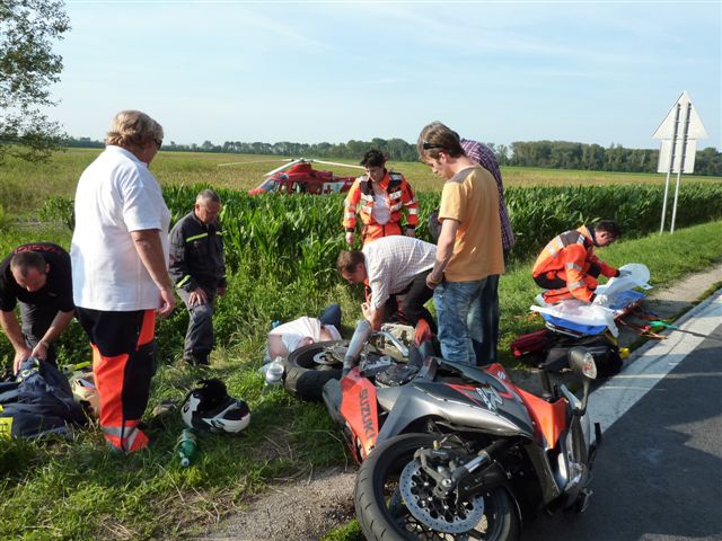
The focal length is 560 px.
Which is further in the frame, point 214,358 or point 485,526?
point 214,358

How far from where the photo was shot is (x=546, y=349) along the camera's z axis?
521 cm

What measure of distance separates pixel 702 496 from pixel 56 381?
4.18 metres

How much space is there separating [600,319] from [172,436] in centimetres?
387

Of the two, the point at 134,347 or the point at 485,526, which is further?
the point at 134,347

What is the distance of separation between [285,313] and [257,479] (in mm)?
3783

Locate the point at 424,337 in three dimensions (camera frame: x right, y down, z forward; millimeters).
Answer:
(510, 537, 4445)

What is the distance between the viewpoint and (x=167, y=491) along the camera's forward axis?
305 cm

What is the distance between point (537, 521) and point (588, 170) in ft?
266

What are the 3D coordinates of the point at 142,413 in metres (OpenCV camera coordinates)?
(-1.39, 0.91, 3.54)

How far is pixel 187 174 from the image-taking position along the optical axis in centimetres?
3738

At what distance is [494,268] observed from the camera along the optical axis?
13.7ft

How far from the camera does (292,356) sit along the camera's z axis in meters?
4.60

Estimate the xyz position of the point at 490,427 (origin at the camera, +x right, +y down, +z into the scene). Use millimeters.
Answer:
(633, 771, 2723)

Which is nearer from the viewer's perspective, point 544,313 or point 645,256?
point 544,313

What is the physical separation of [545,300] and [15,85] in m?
17.4

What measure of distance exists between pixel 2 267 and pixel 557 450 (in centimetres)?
407

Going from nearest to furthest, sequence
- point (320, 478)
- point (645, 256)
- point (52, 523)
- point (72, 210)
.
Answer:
point (52, 523), point (320, 478), point (645, 256), point (72, 210)

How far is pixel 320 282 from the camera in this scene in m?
7.80

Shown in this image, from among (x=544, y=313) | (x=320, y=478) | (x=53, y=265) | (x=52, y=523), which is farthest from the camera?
(x=544, y=313)

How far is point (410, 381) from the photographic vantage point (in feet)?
10.9

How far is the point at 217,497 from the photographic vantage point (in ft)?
9.91

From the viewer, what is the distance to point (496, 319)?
4.49 metres
